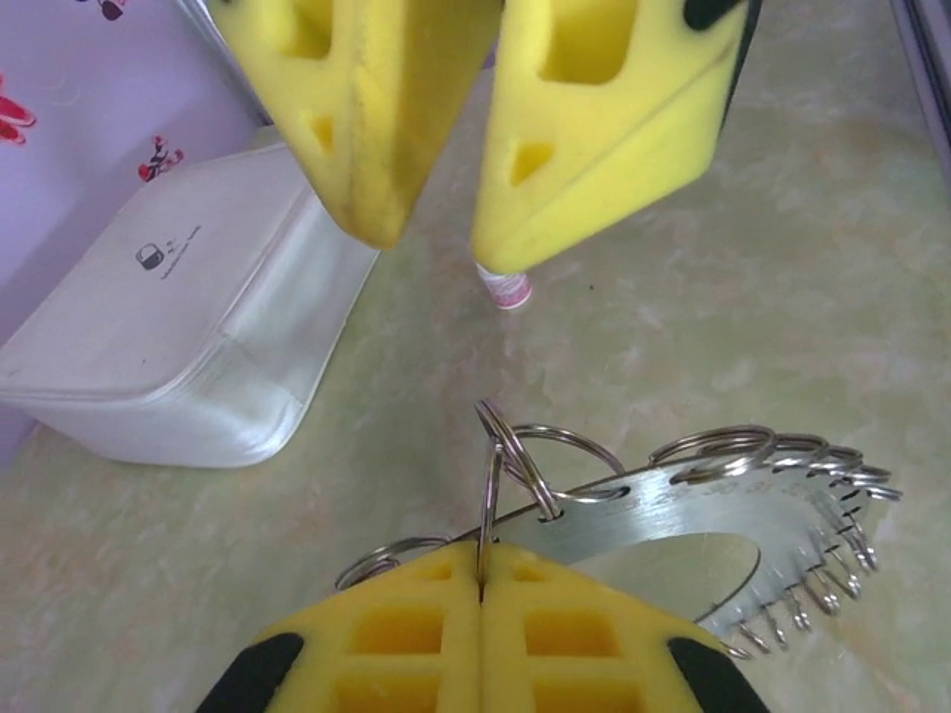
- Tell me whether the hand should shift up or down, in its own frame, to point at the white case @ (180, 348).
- Down.
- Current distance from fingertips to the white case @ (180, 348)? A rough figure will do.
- About 312 mm.
